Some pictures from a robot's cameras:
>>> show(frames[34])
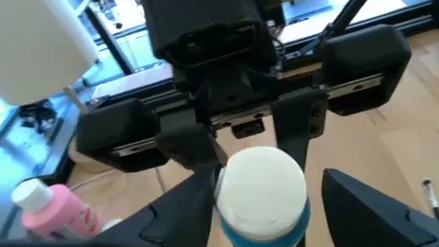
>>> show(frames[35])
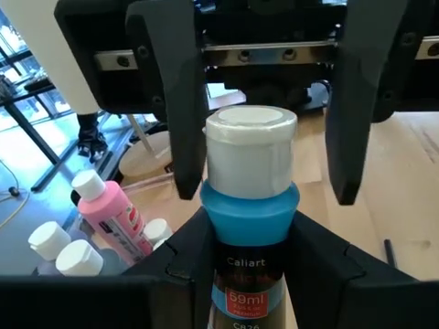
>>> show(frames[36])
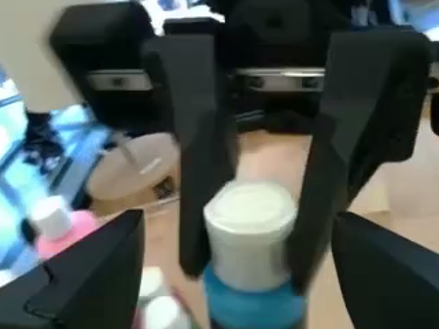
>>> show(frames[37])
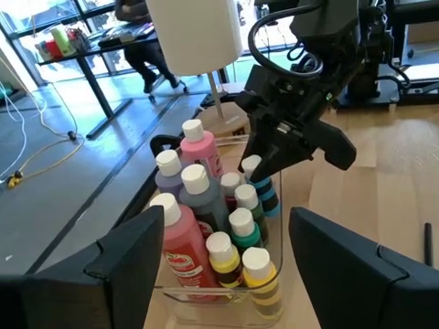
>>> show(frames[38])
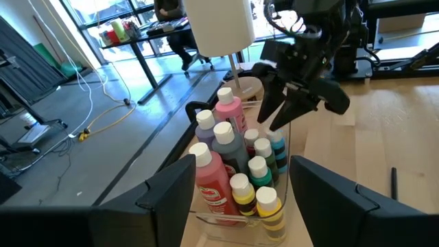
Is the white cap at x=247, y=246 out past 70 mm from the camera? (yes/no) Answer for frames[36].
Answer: yes
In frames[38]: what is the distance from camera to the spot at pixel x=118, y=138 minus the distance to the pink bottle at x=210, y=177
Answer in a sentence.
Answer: Along the optical axis, the spot at pixel x=118, y=138 is offset behind the pink bottle at x=210, y=177 by 2027 mm.
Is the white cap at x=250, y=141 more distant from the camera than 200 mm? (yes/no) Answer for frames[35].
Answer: no
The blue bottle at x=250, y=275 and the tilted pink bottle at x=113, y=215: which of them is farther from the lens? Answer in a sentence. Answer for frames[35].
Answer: Looking at the blue bottle at x=250, y=275 and the tilted pink bottle at x=113, y=215, the one further back is the tilted pink bottle.
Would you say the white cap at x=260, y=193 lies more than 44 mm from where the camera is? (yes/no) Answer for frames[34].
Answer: yes
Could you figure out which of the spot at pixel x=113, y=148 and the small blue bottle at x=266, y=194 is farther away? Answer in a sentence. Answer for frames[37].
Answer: Of the spot at pixel x=113, y=148 and the small blue bottle at x=266, y=194, the one with the larger depth is the spot at pixel x=113, y=148.
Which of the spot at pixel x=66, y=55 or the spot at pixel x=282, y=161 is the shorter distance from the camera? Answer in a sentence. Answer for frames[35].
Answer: The nearer to the camera, of the spot at pixel x=66, y=55 and the spot at pixel x=282, y=161, is the spot at pixel x=282, y=161.
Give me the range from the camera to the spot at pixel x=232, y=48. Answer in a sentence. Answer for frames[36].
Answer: The spot at pixel x=232, y=48 lies at roughly 173 mm from the camera.
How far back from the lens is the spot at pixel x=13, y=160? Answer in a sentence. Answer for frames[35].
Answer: In camera coordinates, the spot at pixel x=13, y=160 has a depth of 3167 mm.
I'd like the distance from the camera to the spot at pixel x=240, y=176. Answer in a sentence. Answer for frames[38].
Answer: The z-distance from the camera to the spot at pixel x=240, y=176 is 329 mm.
